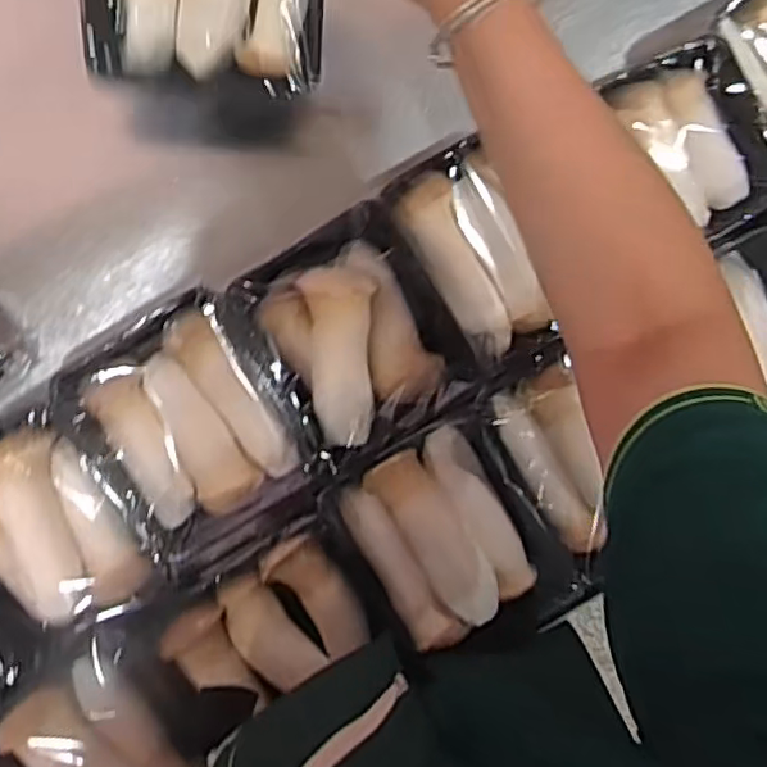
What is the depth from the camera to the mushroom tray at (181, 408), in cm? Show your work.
Edges: (135, 324), (256, 503)
Actual size across the line of sight ≈ 14.2 cm
Size in the image = √((256 - 135)² + (503 - 324)²) = 216 px
Focal length ≈ 760 px
Depth = focal length · actual size / size in the image = 760 · 14.2 / 216 = 50.0 cm
